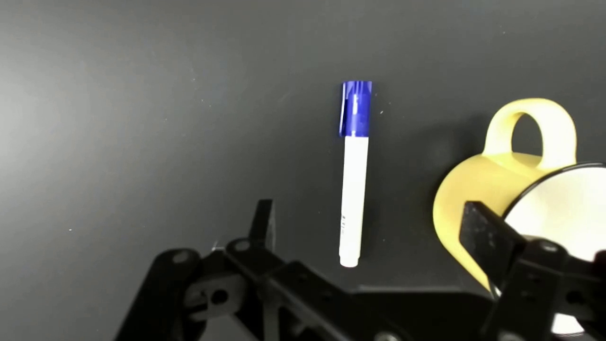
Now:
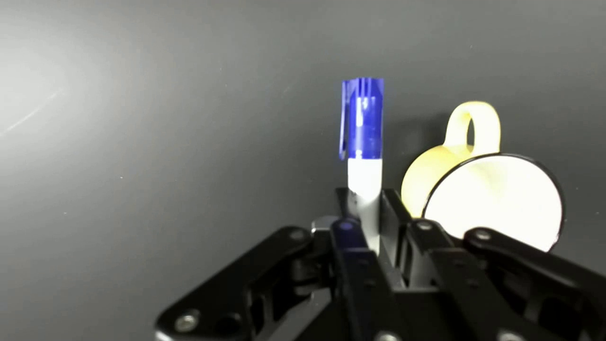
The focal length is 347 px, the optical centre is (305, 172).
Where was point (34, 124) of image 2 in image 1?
out of view
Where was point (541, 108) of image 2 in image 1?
[588, 101]
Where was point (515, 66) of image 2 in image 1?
[556, 53]
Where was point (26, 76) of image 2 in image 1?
out of view
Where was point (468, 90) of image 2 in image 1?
[504, 85]
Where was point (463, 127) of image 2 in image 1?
[507, 131]
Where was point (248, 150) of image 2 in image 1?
[240, 180]
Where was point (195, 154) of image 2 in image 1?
[172, 190]
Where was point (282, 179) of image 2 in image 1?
[285, 211]
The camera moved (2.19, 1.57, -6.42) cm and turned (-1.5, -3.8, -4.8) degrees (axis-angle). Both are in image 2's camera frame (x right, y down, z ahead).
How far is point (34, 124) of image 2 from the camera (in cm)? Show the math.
In image 1: out of view, so can't triangulate
Estimated depth: about 32.3 cm
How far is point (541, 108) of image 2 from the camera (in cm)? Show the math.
In image 1: (588, 101)
Lens distortion: small
Without the rotation = (588, 101) rotated by (1.5, 3.8, 4.8) degrees = (636, 113)
Shift in x = 636 - 541 = 95 px
Pixels from centre = 636 - 305 = 331 px
Depth = (focal length * move right - pixels from centre * move ahead) / shift = (347 * 2.19 - 331 * (-6.42)) / 95 = (759.93 - (-2125.02)) / 95 = 2884.95 / 95 = 30.4 cm
